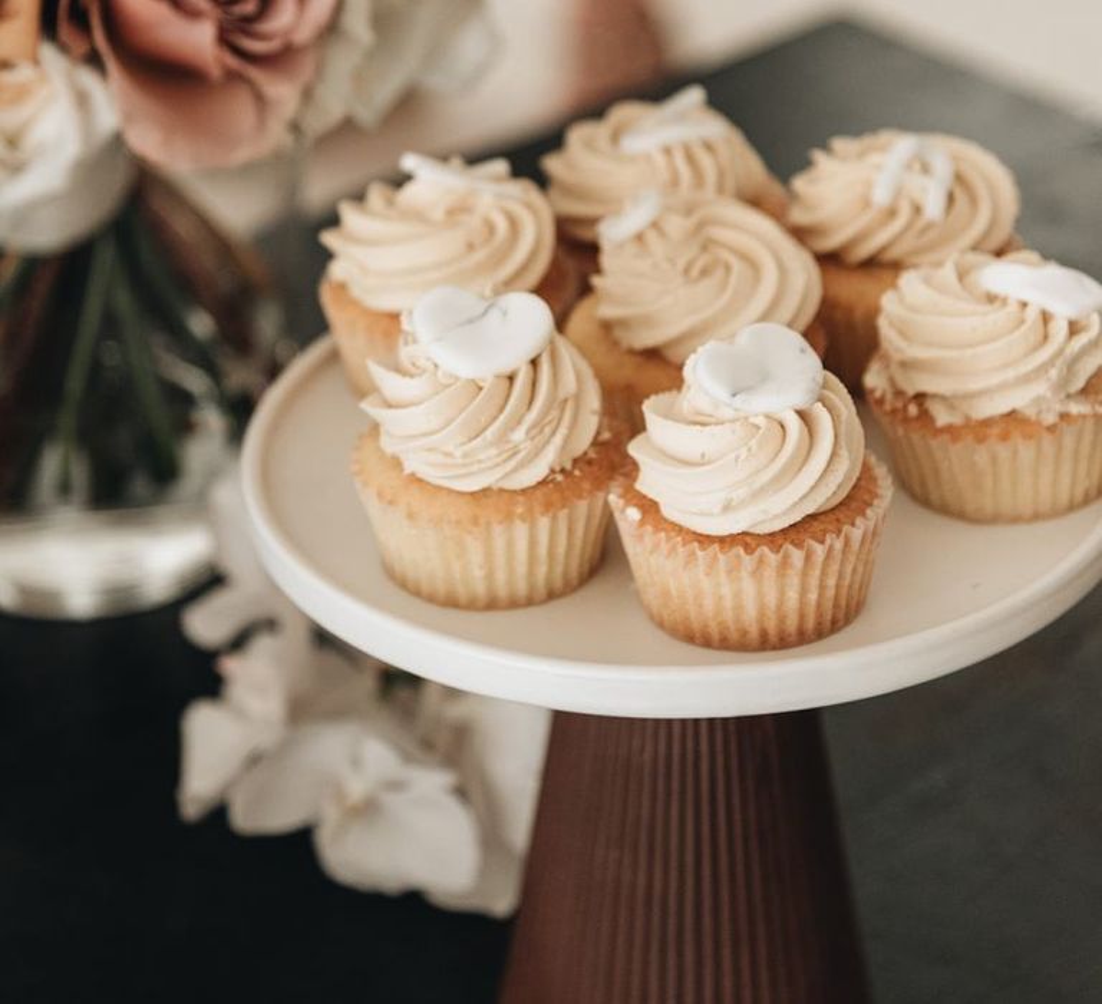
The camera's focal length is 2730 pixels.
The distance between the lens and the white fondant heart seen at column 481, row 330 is 67.7 centimetres.
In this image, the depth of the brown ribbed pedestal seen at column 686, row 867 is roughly 69.8 centimetres.
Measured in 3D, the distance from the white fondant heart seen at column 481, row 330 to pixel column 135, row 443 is 30.7 centimetres.
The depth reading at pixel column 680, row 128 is 78.2 centimetres.
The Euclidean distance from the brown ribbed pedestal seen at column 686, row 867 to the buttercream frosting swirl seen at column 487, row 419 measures 12.7 centimetres.
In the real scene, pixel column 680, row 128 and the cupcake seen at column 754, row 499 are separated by 16.8 centimetres, point to point.
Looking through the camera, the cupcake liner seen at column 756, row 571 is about 66.0 centimetres away.
